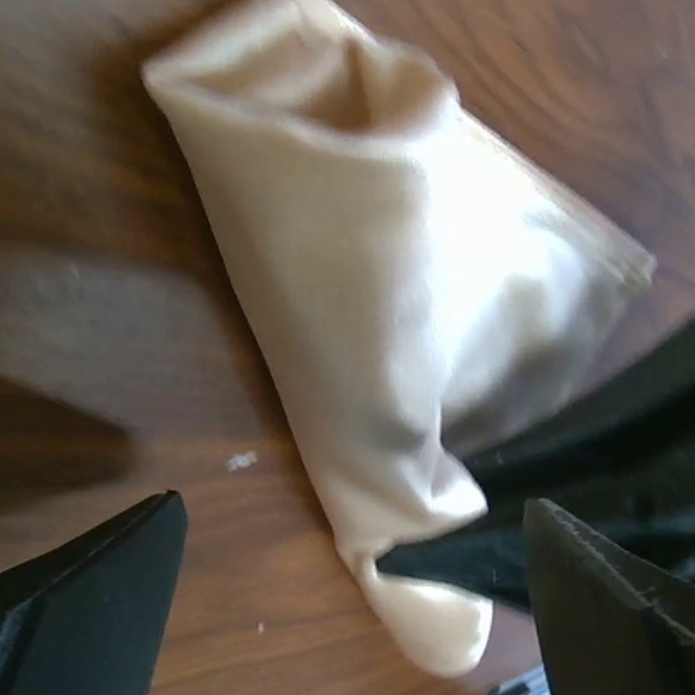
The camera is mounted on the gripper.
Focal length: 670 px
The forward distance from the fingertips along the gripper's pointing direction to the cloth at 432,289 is 0.02 metres.
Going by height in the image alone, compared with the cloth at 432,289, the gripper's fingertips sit lower.
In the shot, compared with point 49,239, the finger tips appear lower.
